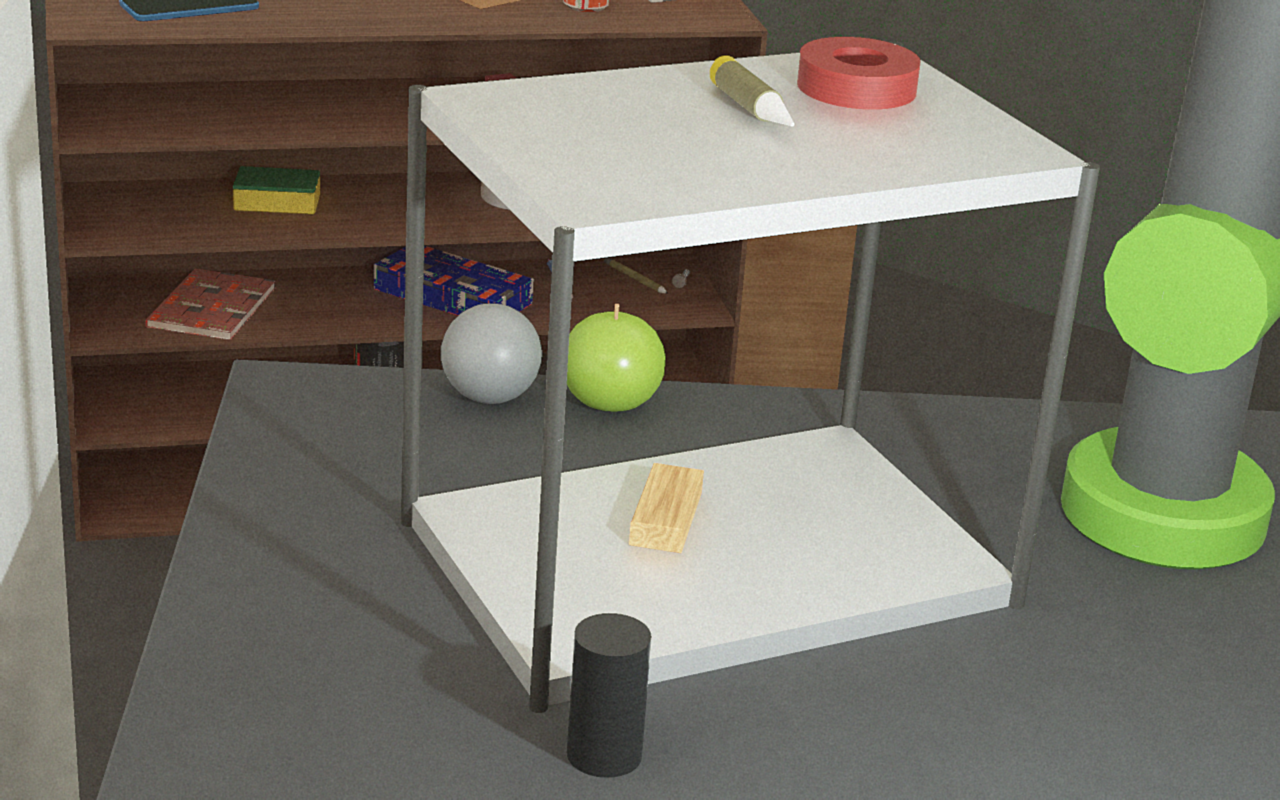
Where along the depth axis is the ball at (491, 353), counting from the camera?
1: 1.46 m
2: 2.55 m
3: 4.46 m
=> 1
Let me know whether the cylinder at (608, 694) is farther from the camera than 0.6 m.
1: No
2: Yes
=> 2
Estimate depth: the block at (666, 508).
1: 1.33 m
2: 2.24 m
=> 1
